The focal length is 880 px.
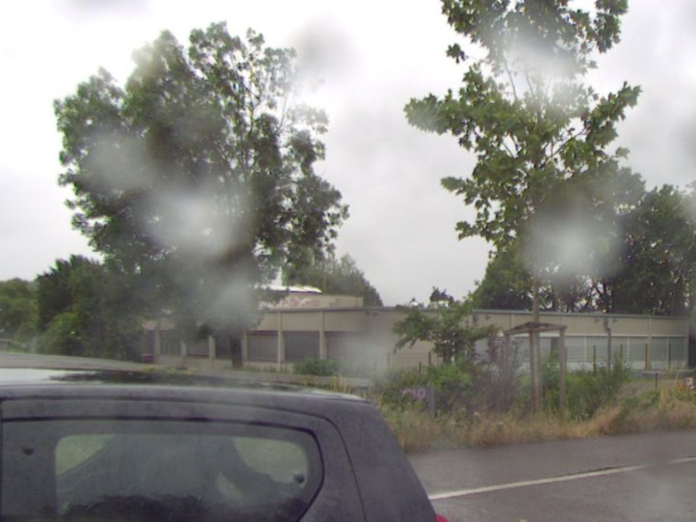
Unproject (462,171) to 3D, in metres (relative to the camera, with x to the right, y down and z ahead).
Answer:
(1.90, -1.39, 14.57)

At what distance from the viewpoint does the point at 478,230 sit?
12.9 meters

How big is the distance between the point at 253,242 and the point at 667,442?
2776cm

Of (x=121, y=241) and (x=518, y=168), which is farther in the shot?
(x=121, y=241)

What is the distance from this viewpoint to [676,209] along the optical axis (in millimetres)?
68443

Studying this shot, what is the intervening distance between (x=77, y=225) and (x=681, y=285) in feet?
162

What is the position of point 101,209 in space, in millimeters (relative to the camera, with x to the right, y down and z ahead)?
(-9822, -1936, 36935)

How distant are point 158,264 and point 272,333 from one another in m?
24.0

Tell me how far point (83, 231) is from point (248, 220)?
21.2 ft

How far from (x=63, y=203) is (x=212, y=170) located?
677 centimetres

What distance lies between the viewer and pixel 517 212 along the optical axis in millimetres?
13493

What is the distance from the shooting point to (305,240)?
4166 centimetres

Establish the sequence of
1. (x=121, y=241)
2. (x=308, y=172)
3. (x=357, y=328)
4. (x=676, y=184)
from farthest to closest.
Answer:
(x=676, y=184) > (x=357, y=328) > (x=308, y=172) > (x=121, y=241)

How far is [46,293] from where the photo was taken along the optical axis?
212 ft

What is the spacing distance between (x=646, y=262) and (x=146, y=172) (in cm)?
4864

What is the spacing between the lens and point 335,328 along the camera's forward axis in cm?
5088

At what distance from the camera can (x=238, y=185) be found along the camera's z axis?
36.4 metres

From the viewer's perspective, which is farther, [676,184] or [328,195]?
[676,184]

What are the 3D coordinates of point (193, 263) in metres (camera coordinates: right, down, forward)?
(-5.73, 0.12, 33.77)

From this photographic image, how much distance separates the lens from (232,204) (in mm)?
36106

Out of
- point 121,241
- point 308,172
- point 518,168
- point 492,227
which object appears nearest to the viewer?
point 518,168

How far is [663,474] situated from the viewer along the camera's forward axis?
8.86 metres
